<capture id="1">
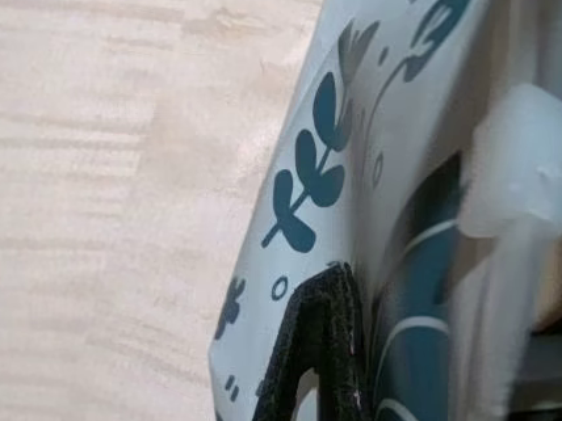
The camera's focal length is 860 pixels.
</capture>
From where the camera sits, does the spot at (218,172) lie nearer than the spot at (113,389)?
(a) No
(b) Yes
a
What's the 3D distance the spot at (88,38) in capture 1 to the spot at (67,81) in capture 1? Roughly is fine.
2 cm
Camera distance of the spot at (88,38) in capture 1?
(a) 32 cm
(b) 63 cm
a
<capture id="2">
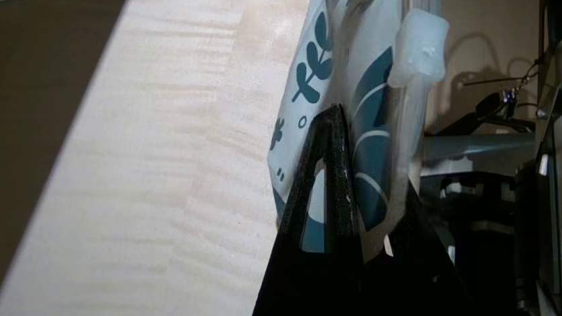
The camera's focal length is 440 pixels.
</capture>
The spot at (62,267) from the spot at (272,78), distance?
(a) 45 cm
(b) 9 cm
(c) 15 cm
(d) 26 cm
c
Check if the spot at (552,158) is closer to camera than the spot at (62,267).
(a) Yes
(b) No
b
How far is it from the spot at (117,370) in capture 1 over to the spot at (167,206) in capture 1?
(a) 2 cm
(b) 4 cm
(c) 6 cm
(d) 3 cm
c
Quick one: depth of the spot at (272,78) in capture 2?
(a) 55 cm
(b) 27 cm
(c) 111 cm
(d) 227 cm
b
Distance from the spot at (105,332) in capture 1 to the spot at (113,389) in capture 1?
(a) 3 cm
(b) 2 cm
b
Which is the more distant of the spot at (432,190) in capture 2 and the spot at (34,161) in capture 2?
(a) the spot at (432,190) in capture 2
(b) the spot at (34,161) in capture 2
a
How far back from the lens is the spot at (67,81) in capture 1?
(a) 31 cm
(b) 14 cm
a
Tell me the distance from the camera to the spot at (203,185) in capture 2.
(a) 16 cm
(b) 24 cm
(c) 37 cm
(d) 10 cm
b
